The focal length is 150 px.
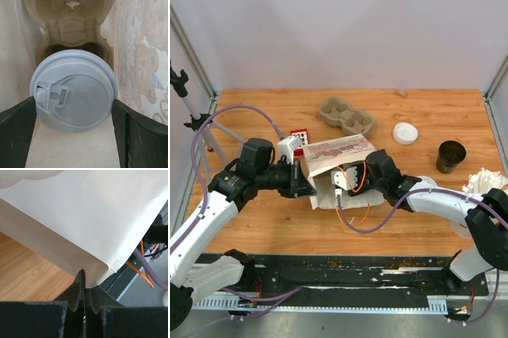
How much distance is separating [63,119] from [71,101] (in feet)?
0.067

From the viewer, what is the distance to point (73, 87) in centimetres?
13.7

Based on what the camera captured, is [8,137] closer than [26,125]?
Yes

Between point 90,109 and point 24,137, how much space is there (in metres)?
0.062

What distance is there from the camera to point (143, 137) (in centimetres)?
7.4

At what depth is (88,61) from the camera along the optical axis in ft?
0.449

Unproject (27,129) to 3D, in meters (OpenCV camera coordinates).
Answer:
(-0.045, 0.037, 0.120)

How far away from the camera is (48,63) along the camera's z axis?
13.5cm

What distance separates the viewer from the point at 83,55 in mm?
137

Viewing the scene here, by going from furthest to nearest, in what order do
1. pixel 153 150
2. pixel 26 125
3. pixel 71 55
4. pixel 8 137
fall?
pixel 71 55, pixel 26 125, pixel 8 137, pixel 153 150

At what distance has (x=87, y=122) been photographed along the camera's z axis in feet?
0.482

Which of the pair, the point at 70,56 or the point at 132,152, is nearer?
the point at 132,152

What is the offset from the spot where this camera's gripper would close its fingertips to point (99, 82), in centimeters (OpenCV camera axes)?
(2.4, -1.9, -1.3)

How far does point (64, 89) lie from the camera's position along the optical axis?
0.137 m

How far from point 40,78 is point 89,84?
0.044 m

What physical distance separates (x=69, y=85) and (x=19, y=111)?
4.9 cm

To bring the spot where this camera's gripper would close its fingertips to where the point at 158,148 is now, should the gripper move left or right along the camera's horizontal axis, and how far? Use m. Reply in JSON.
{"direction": "right", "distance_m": 0.039}

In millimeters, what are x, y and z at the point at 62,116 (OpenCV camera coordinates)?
(-21, 31, 145)

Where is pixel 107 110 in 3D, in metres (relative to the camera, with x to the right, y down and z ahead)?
(0.022, 0.025, 0.144)

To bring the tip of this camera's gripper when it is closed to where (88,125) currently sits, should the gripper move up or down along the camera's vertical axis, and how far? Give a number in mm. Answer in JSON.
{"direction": "down", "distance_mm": 23}

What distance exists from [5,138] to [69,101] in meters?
0.066

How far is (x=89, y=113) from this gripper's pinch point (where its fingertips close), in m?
0.019

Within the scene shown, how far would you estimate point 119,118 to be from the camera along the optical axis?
0.117 m

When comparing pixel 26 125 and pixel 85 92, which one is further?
pixel 85 92

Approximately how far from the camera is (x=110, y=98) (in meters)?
0.141

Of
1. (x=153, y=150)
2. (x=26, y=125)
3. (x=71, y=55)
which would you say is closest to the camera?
(x=153, y=150)

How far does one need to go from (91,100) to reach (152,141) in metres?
0.080
